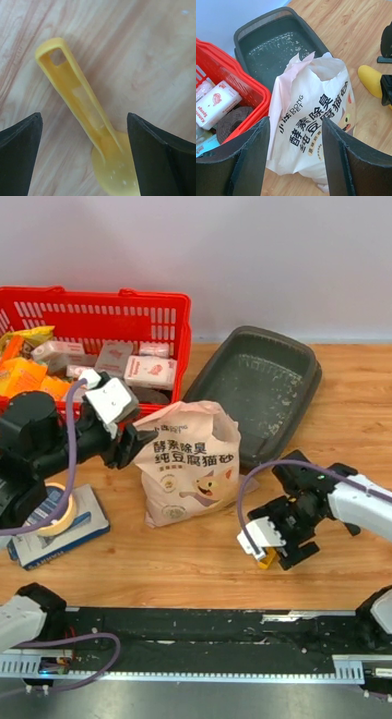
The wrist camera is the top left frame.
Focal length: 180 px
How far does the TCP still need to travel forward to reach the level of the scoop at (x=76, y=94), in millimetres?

21 millimetres

